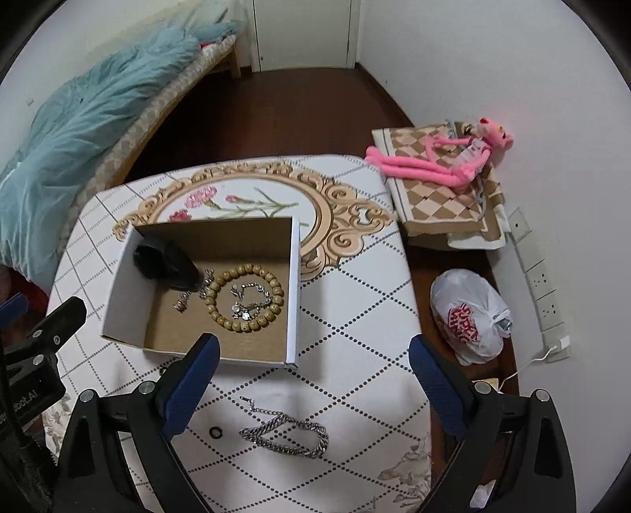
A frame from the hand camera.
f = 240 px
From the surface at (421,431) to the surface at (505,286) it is 25.8 inches.
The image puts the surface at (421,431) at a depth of 7.1 inches.
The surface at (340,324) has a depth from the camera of 9.1 inches.
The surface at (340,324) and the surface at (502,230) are 25.0 inches apart.
